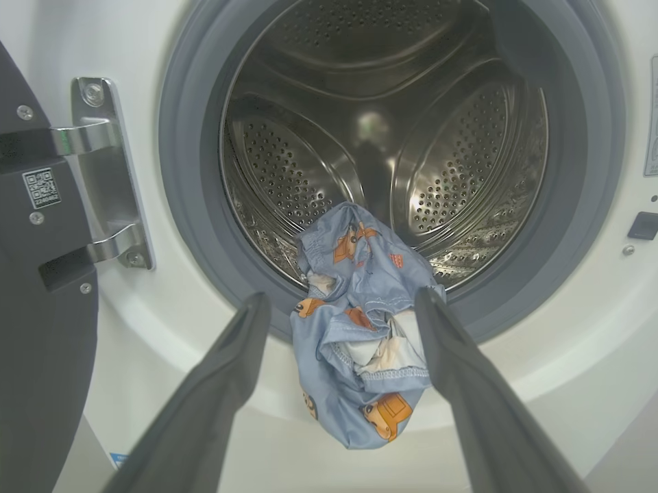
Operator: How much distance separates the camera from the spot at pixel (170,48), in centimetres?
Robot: 22.0 centimetres
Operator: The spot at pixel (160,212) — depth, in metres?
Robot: 0.266 metres
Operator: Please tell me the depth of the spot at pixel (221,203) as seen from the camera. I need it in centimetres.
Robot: 30.3 centimetres
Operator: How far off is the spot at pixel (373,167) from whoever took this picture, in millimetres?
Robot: 600 millimetres
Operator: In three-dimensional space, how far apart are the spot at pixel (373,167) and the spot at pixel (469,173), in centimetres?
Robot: 17.7 centimetres
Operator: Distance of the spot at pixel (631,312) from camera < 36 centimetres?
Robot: yes
